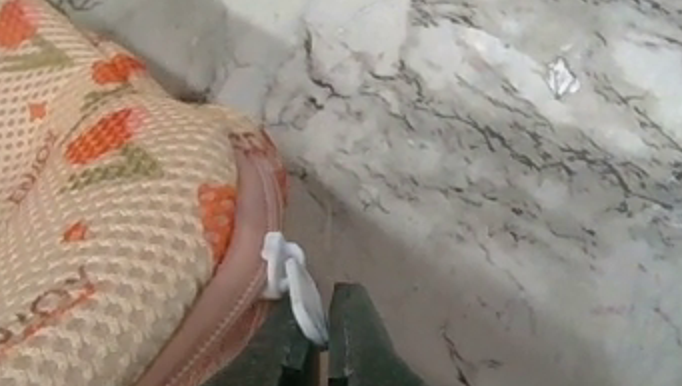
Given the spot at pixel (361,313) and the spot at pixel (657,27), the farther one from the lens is the spot at pixel (657,27).
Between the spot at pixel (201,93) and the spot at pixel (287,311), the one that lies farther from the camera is the spot at pixel (201,93).
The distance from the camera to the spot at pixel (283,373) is 10 cm.
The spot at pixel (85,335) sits 14 cm from the camera.
